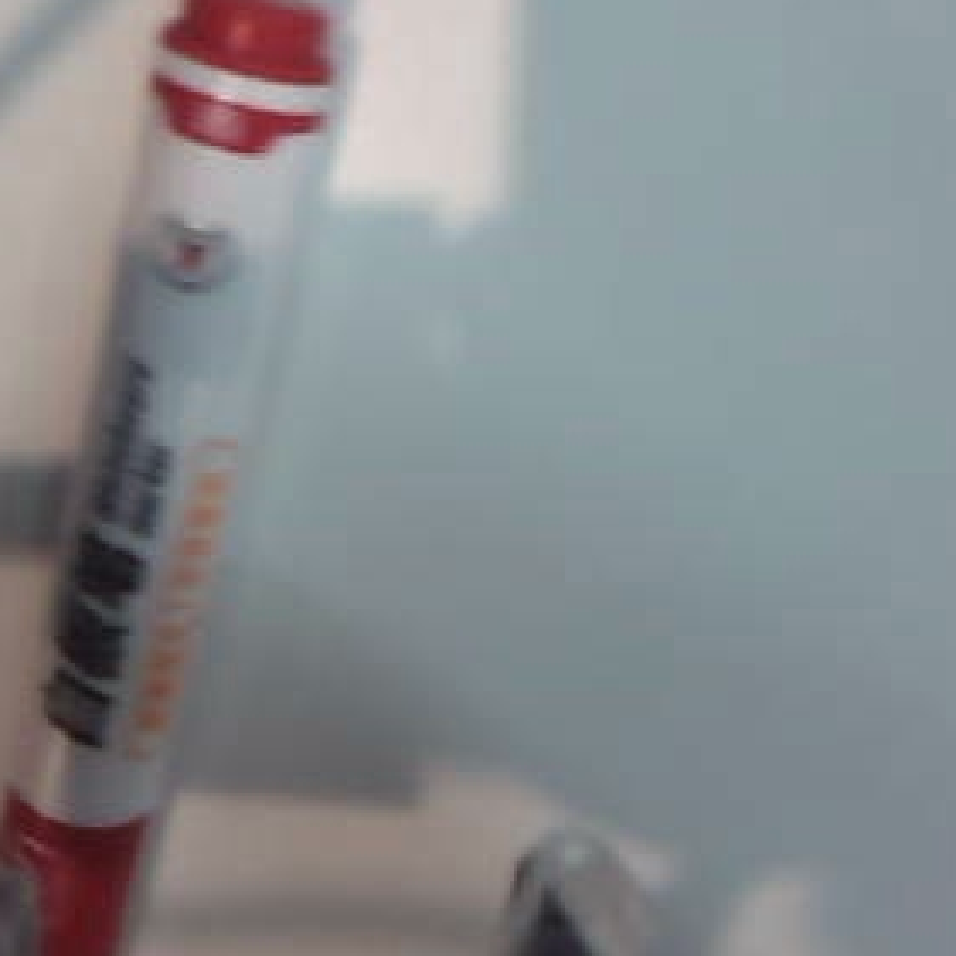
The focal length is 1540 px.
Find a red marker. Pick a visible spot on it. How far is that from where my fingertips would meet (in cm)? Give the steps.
Where the fingertips would meet: pixel (276, 880), depth ≈ 9.6 cm
Red marker: pixel (239, 103), depth ≈ 13.4 cm
Ahead = object depth - fingertip depth = 13.4 - 9.6 = 3.8 cm
Right of the fingertips ≈ -0.7 cm
Down from the fingertips ≈ -5.2 cm
Straight-line distance = √(ahead² + right² + down²) = √(3.8² + (-0.7)² + (-5.2)²) = 6.5 cm
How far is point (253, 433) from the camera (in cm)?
15.2
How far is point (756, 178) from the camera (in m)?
0.140
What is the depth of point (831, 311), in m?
0.143
